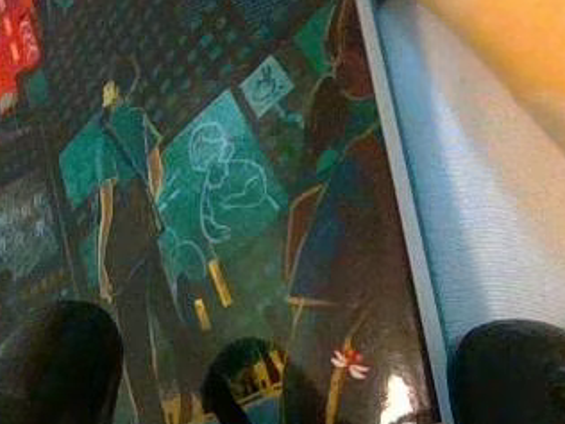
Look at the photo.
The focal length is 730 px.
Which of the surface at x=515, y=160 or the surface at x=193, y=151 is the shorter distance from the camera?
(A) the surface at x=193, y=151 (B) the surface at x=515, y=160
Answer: B
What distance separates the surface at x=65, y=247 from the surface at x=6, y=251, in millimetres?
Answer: 18 mm.
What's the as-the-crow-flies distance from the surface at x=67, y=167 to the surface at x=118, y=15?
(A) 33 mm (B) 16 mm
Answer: A
